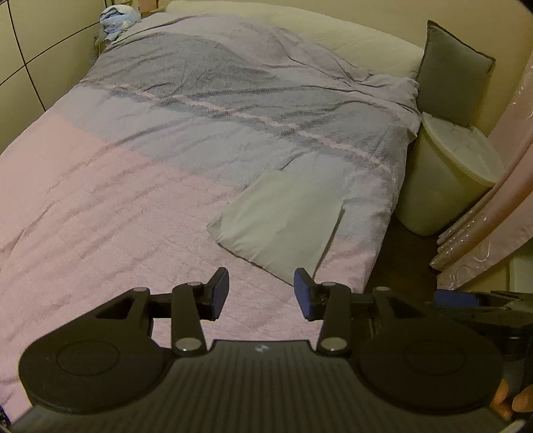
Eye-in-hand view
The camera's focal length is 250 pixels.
If arms enter from the left and right edges of the photo and the nearer arm always does the grasp, should the left arm take the lid?
Answer:
no
Would panning the wrist camera slightly left bring the grey cushion at (x=453, y=87) nearer the image centre?
Answer:
no
